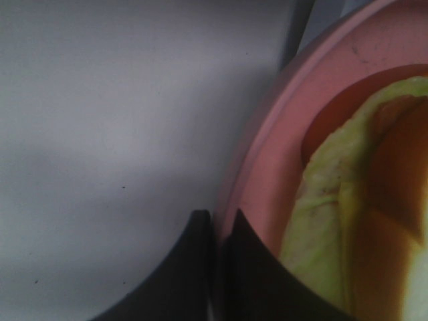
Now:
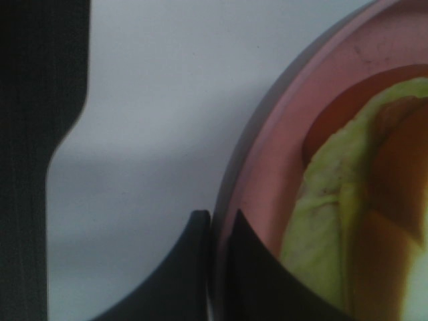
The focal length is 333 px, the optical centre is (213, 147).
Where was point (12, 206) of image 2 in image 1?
out of view
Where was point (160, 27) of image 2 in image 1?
out of view
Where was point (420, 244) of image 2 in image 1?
moved
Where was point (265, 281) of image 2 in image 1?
on the gripper
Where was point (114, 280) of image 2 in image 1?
out of view
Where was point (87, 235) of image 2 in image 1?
out of view
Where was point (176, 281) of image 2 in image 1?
on the gripper
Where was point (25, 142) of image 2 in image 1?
out of view
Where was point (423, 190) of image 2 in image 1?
moved
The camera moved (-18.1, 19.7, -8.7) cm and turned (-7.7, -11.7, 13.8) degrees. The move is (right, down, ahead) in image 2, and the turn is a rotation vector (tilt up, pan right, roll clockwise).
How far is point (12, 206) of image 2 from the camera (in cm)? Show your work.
In image 1: out of view, so can't triangulate
Depth by eye ≈ 22.5 cm
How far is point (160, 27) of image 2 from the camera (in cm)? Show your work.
In image 1: out of view, so can't triangulate
Depth by eye ≈ 23.9 cm
